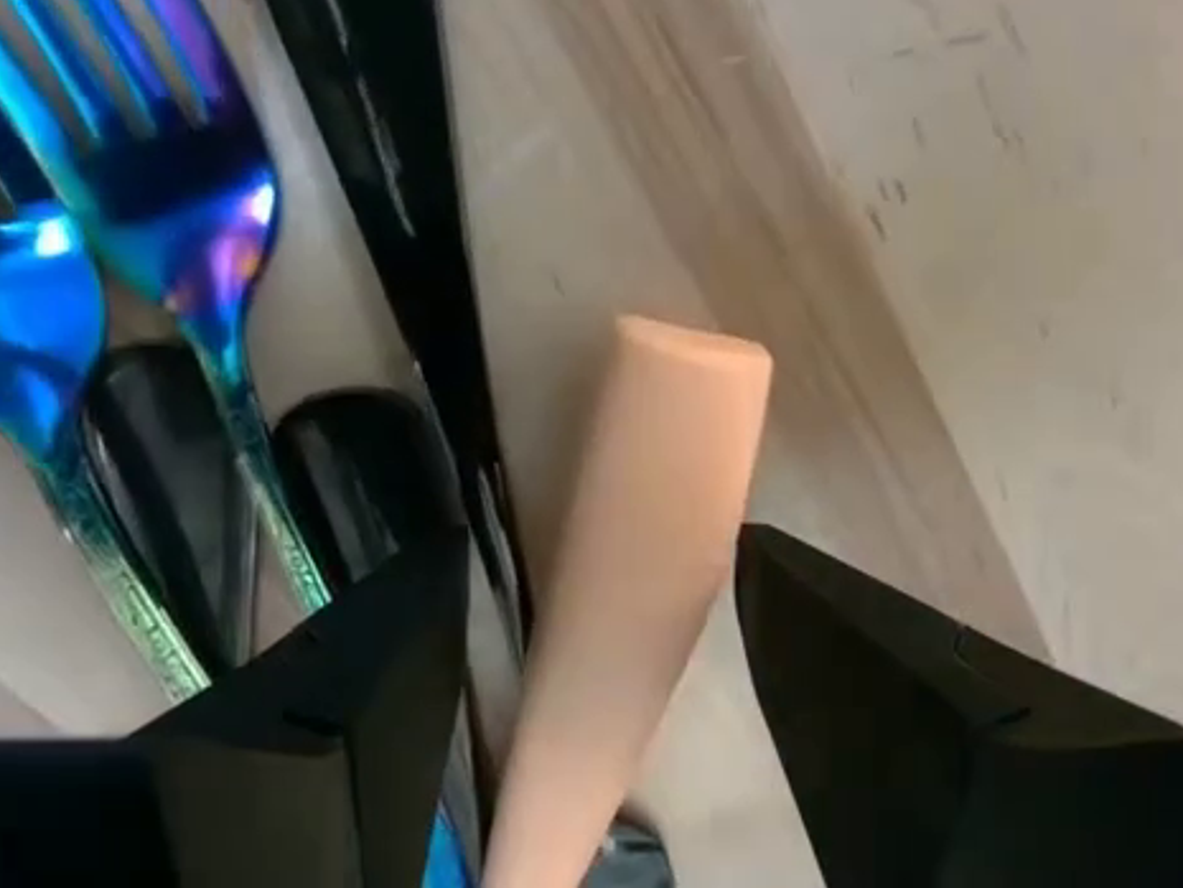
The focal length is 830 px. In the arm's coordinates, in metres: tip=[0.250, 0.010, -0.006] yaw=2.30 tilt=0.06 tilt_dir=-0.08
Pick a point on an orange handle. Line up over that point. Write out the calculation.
Orange handle: at (622, 573)
Going straight down, the gripper lands at: (625, 571)
Offset right in the picture ≈ -0.001 m
Offset up in the picture ≈ 0.005 m
Picture right, in the arm's axes = (cos(yaw), sin(yaw)) = (cos(2.30), sin(2.30)) = (-0.666, 0.746)
Picture up, in the arm's axes = (-sin(yaw), cos(yaw)) = (-0.746, -0.666)
Move = offset right * picture right + offset up * picture up = -0.001 * (-0.666, 0.746) + 0.005 * (-0.746, -0.666) = (-0.003, -0.004) m
Target = tip + move = (0.250, 0.010) + (-0.003, -0.004) = (0.247, 0.006) m
Length of the move = sqrt((-0.003)^2 + (-0.004)^2) = 0.005 m
Already lined up (within 0.02 m)? 0.005 < 0.02, so yes
